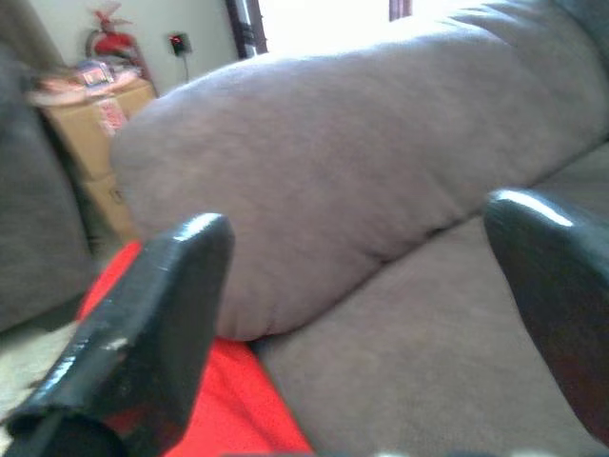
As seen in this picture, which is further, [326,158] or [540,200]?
[326,158]

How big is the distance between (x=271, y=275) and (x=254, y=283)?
0.014 metres

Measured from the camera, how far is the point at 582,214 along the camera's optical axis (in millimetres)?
76

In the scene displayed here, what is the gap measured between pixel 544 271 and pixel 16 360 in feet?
3.583

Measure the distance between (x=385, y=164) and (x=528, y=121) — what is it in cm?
18.5

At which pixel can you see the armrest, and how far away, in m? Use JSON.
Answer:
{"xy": [313, 143], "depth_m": 0.317}

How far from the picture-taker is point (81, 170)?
36.75 inches

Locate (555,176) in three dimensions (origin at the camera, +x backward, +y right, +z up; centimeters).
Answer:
(-40.0, 26.5, 5.2)

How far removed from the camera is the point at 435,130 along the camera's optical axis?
35.2 centimetres

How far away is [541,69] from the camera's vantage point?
1.369ft

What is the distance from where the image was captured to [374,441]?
24.2 centimetres

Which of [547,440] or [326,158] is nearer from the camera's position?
[547,440]

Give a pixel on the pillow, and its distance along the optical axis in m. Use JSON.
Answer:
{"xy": [220, 401], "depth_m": 0.250}

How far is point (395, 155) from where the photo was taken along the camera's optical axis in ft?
1.091

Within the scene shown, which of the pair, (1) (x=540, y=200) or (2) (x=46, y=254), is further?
(2) (x=46, y=254)

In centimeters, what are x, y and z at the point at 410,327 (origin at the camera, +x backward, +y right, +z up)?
(-28.8, 8.1, -7.7)

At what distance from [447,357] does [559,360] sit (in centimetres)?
20.2

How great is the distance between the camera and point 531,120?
1.300 feet

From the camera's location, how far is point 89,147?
3.002 feet
